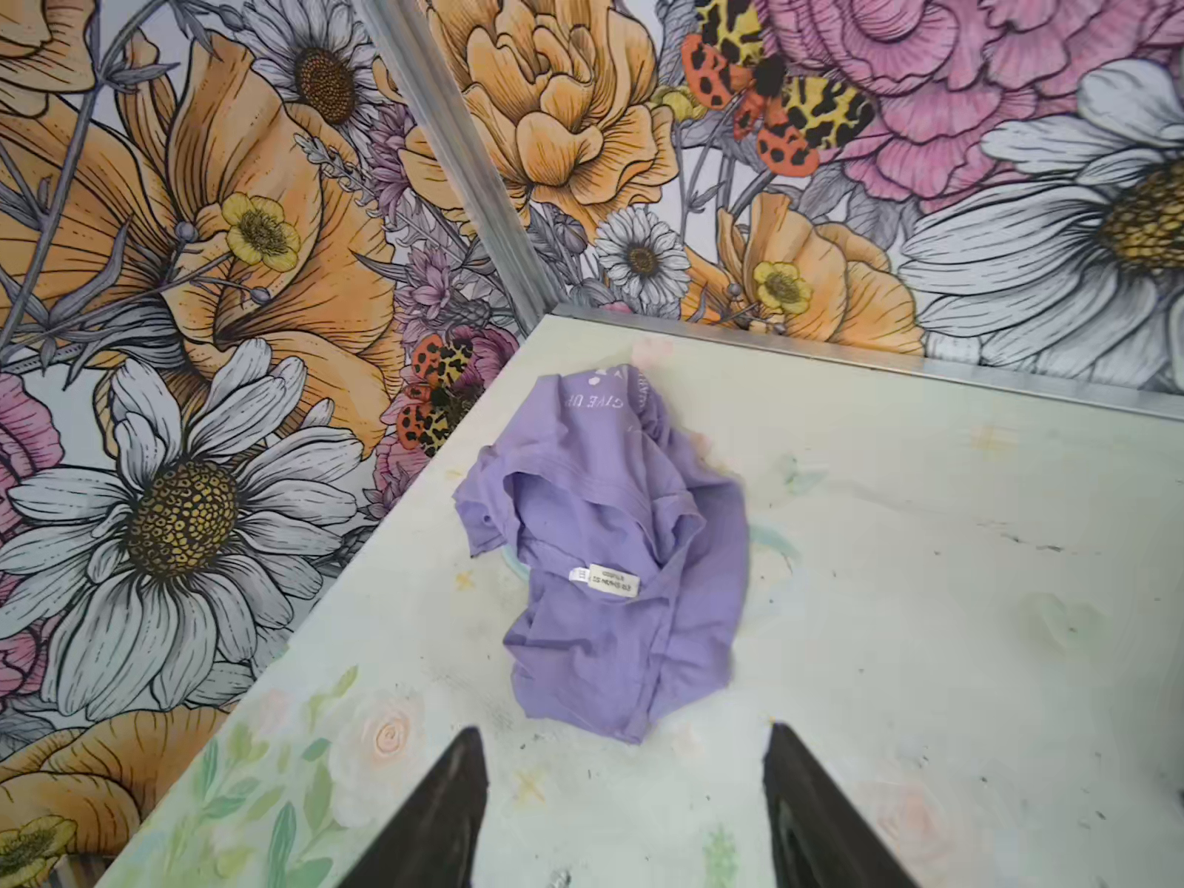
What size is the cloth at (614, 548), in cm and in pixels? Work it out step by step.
Physical size ≈ 27.6 cm
Endpoints: (559, 375), (667, 714)
Size in the image = √((667 − 559)² + (714 − 375)²) = 356 px
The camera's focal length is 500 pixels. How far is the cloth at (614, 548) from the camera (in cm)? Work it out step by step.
Distance = focal length × physical size / size in the image = 500 × 27.6 / 356 = 38.8 cm
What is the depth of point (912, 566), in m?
0.36
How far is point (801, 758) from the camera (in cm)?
8.2
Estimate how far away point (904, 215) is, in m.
0.39
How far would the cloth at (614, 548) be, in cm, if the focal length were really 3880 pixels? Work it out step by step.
Distance = focal length × physical size / size in the image = 3880 × 27.6 / 356 = 300.8 cm
